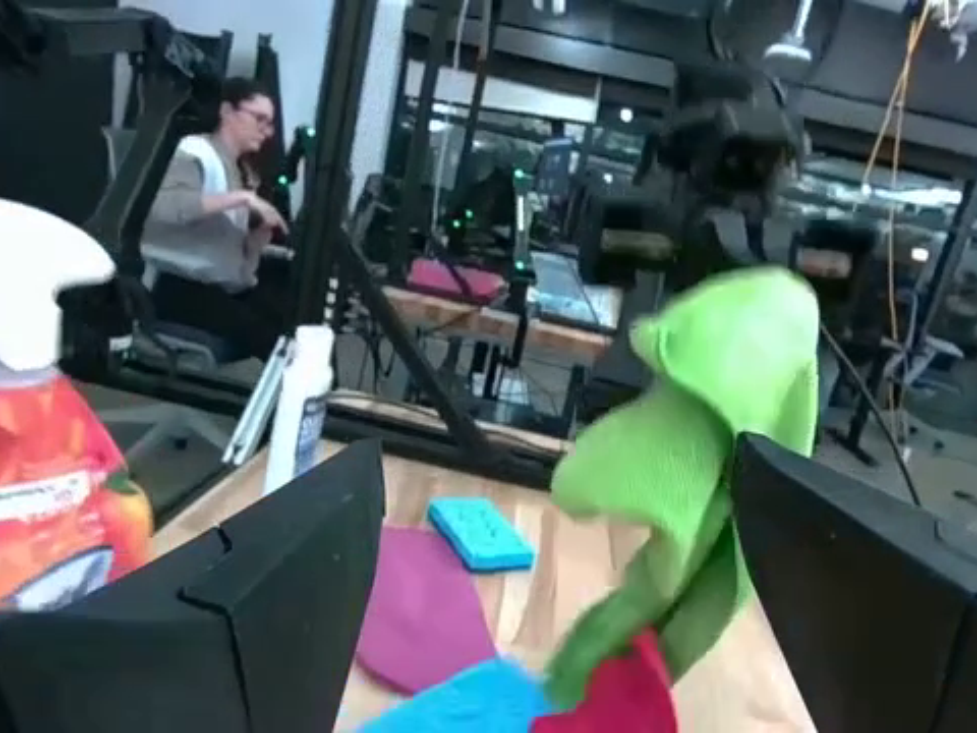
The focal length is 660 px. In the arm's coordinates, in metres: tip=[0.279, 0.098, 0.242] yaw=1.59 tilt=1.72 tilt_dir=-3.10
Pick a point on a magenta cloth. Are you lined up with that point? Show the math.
Magenta cloth: pixel (426, 640)
Spot straight below the gripper: below the image
Error right in the image ≈ -0.027 m
Error up in the image ≈ 0.304 m
Image right, in the arm's axes = (cos(yaw), sin(yaw)) = (cos(1.59), sin(1.59)) = (-0.019, 1.000)
Image up, in the arm's axes = (-sin(yaw), cos(yaw)) = (-1.000, -0.019)
Move = error right × image right + error up × image up = -0.027 × (-0.019, 1.000) + 0.304 × (-1.000, -0.019) = (-0.303, -0.033) m
Target = tip + move = (0.279, 0.098) + (-0.303, -0.033) = (-0.024, 0.065) m
Distance to move = √((-0.303)² + (-0.033)²) = 0.305 m
Lined up (within 0.02 m)? 0.305 ≥ 0.02, so no
